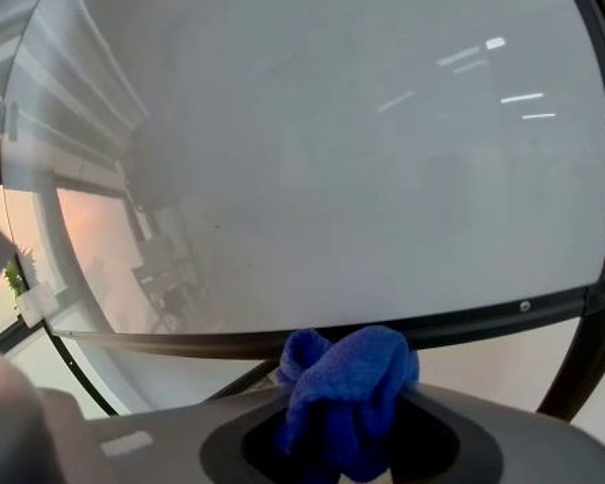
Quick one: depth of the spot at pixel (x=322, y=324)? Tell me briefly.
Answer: Around 4.2 inches.
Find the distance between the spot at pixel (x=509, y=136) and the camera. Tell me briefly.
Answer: Close to 2.5 inches.
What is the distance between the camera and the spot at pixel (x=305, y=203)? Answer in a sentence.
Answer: It's 4.1 inches away.
